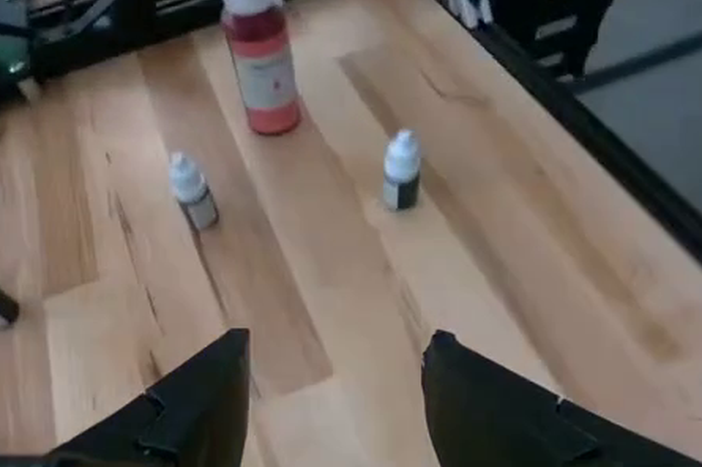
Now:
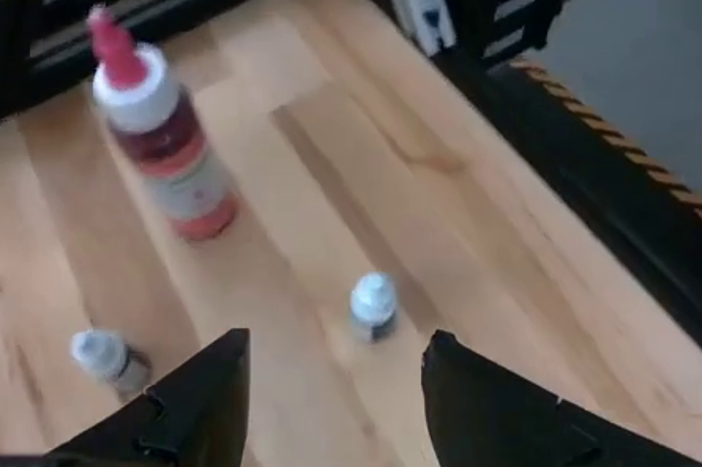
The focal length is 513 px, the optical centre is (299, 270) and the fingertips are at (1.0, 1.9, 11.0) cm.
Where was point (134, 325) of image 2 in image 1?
[214, 190]
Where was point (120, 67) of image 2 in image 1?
out of view
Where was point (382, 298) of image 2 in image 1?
[410, 151]
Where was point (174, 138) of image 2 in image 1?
[268, 27]
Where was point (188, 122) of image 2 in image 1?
[278, 22]
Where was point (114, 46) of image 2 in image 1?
out of view
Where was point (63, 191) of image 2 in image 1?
[167, 101]
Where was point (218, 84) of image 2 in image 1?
[300, 38]
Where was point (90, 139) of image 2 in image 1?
[193, 70]
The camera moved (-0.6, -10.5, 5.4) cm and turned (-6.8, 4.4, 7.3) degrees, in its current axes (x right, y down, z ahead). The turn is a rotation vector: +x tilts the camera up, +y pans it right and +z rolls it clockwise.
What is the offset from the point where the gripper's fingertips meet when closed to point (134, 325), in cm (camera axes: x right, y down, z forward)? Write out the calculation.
Match in image 1: (214, 190)
Lens distortion: small
With the camera's turn undone = (214, 190) rotated by (6.8, -4.4, -7.3) degrees = (156, 139)
Disparity in y = 139 - 325 = -186 px
Pixels from centre = 139 - 270 = -131 px
Depth = (focal length * move down - pixels from centre * move ahead) / disparity = (513 * (-10.5) - (-131) * 5.4) / (-186) = (-5386.5 - (-707.4)) / (-186) = -4679.1 / (-186) = 25.2 cm
Right of the camera = (x - centre x) * depth / focal length = (134 - 299) * 25.2 / 513 = -8.1 cm
Down from the camera = (y - centre y) * depth / focal length = (325 - 270) * 25.2 / 513 = 2.7 cm
From the fingertips = (right, down, depth) - fingertips = (-8.1, 2.7, 25.2) - (1.0, 1.9, 11.0) = (-9.1, 0.8, 14.2) cm
Between the fingers? no
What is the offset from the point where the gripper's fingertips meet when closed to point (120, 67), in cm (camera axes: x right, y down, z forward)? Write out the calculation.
Match in image 1: out of view, so can't triangulate
Estimated depth ~ 17.8 cm
Right of the camera = (x - centre x) * depth / focal length = (120 - 299) * 17.8 / 513 = -6.2 cm
Down from the camera = (y - centre y) * depth / focal length = (67 - 270) * 17.8 / 513 = -7.0 cm
From the fingertips = (right, down, depth) - fingertips = (-6.2, -7.0, 17.8) - (1.0, 1.9, 11.0) = (-7.2, -8.9, 6.8) cm
Between the fingers? no
